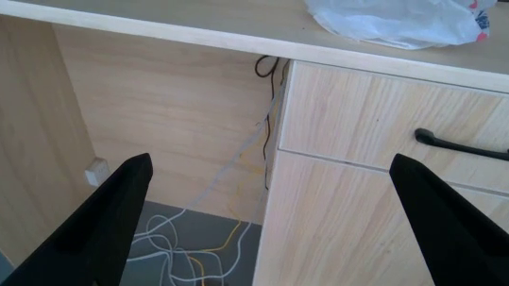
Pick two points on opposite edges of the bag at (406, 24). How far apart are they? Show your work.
Actual size ≈ 18.6 cm
Opposite edges: (320, 24), (488, 24)
Size in the image = 488 - 320 = 168 px
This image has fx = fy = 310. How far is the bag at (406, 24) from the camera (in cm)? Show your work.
Distance from the camera = focal length * actual size / size in the image = 310 * 18.6 / 168 = 34.3 cm
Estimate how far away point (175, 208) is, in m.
1.336
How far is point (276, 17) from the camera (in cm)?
39.3
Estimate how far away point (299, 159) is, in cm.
43.7
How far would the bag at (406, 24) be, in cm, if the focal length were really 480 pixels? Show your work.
Distance from the camera = focal length * actual size / size in the image = 480 * 18.6 / 168 = 53.1 cm
